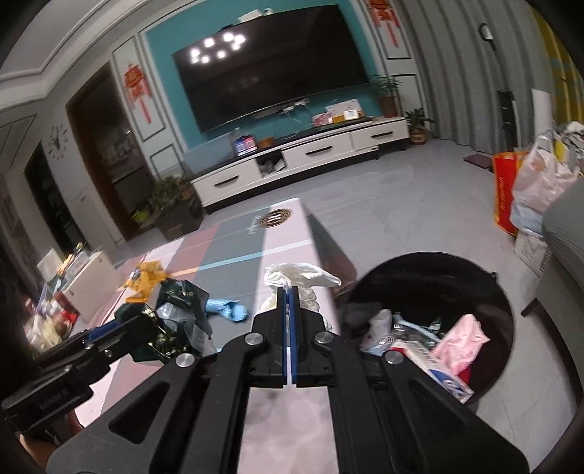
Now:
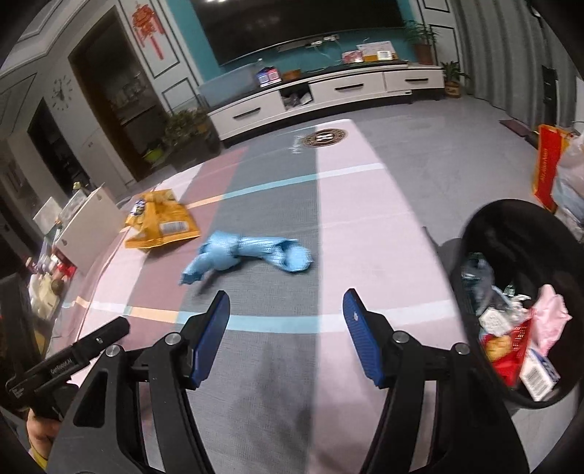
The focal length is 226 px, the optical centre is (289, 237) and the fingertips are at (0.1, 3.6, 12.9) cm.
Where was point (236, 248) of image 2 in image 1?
[204, 306]
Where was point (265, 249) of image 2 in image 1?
[219, 307]
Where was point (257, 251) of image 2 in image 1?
[215, 308]
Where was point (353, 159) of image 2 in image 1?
[290, 237]
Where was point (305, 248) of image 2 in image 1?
[244, 306]
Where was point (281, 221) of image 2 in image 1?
[234, 288]
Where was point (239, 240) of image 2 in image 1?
[206, 301]
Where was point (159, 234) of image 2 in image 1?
[151, 295]
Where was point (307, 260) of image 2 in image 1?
[244, 314]
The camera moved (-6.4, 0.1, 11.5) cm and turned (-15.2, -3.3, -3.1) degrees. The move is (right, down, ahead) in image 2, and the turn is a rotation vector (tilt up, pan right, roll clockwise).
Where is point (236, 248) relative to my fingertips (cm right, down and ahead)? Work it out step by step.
Same point in image 1: (204, 306)
Lens distortion: too large to triangulate
Depth ≈ 22.0 cm
Right of the camera = (x - centre x) · depth / focal length = (236 - 289) · 22.0 / 226 = -5.2 cm
Down from the camera = (y - centre y) · depth / focal length = (248 - 237) · 22.0 / 226 = 1.1 cm
Offset = (right, down, depth) - fingertips = (-5.2, 1.1, 22.0) - (0.1, 3.6, 12.9) = (-5.3, -2.5, 9.1) cm
Would the fingertips close on that exact spot? no
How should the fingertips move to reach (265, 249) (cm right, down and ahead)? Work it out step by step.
Same point in image 1: (219, 307)
Lens distortion: too large to triangulate
Depth ≈ 21.0 cm
Right of the camera = (x - centre x) · depth / focal length = (265 - 289) · 21.0 / 226 = -2.2 cm
Down from the camera = (y - centre y) · depth / focal length = (249 - 237) · 21.0 / 226 = 1.1 cm
Offset = (right, down, depth) - fingertips = (-2.2, 1.1, 21.0) - (0.1, 3.6, 12.9) = (-2.3, -2.5, 8.1) cm
Would the fingertips close on that exact spot? no
